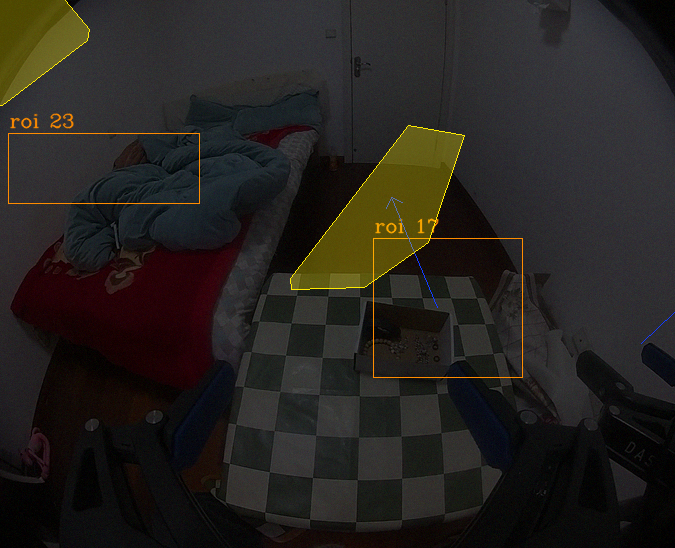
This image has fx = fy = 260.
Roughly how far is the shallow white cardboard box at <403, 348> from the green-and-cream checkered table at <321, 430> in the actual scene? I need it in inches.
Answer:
9.2
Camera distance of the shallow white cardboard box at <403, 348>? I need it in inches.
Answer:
20.3
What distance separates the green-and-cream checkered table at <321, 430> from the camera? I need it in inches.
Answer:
16.0
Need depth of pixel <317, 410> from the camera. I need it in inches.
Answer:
17.1
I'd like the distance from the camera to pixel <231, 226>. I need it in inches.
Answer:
25.5
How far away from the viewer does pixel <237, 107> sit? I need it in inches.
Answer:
68.1
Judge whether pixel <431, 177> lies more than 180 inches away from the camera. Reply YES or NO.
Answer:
NO.
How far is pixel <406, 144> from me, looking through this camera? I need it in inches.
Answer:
82.3
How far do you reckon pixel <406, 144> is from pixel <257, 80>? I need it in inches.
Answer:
58.1
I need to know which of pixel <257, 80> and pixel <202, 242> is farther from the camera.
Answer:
pixel <257, 80>
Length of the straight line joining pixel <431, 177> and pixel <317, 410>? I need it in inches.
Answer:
88.1
